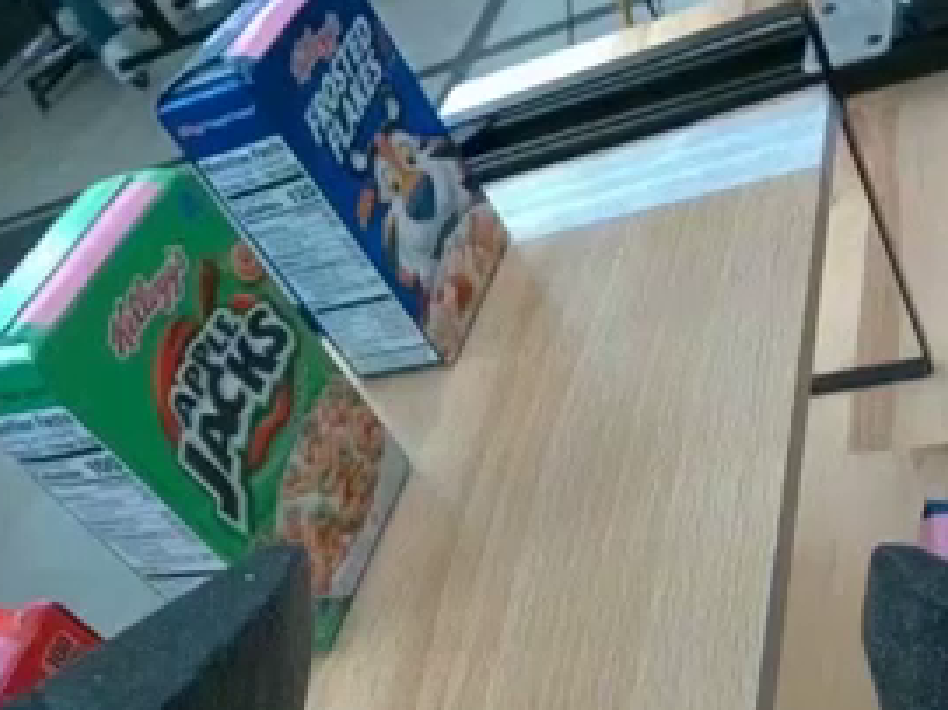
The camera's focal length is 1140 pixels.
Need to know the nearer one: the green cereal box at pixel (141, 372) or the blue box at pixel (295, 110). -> green cereal box
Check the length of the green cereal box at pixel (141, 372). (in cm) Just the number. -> 12.6
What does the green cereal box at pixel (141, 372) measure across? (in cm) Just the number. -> 7.9
